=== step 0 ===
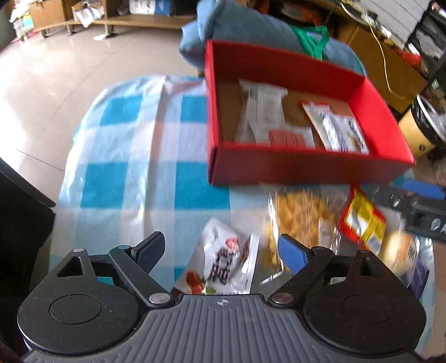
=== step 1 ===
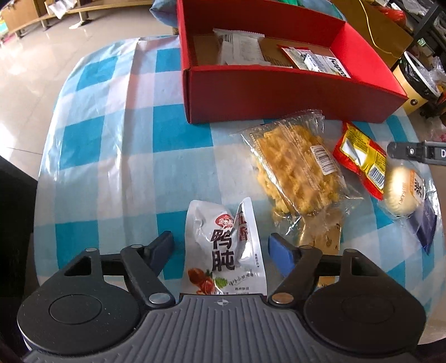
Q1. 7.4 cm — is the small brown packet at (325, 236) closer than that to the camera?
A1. no

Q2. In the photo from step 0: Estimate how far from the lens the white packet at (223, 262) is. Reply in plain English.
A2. 16.7 cm or so.

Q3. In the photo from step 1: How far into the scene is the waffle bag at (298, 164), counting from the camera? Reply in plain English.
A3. Its depth is about 15.6 cm.

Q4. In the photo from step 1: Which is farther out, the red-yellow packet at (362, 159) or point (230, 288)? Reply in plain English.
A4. The red-yellow packet at (362, 159) is further away.

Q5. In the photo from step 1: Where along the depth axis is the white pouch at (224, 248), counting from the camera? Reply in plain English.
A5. Its depth is about 14.3 cm.

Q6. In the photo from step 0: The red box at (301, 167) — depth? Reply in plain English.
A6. Maybe 18.6 cm.

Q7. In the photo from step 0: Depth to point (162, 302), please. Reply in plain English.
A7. Maybe 5.8 cm.

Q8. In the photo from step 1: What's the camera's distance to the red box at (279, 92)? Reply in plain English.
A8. Close to 16.3 cm.

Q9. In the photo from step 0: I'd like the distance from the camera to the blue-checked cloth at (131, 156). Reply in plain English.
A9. Looks like 21.2 cm.

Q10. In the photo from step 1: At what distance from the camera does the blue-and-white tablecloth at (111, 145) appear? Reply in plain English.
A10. I'd estimate 17.4 cm.

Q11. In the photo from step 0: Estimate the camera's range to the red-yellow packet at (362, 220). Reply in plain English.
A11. The red-yellow packet at (362, 220) sits about 19.1 cm away.

